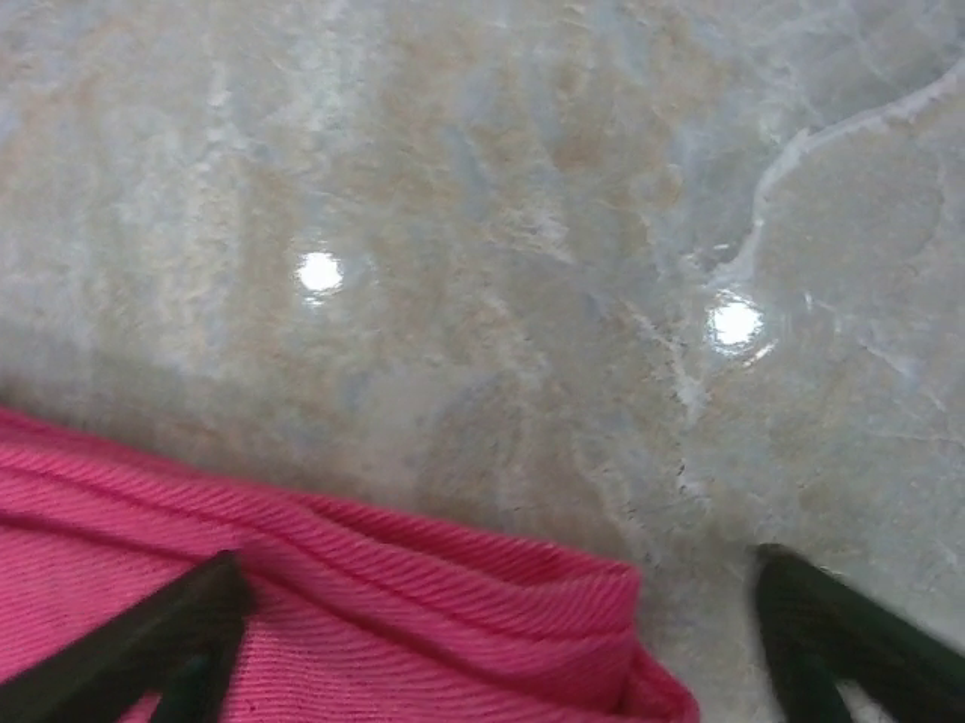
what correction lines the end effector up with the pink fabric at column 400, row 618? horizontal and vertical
left by 0.016 m; down by 0.005 m
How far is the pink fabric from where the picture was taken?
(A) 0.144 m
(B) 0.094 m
B
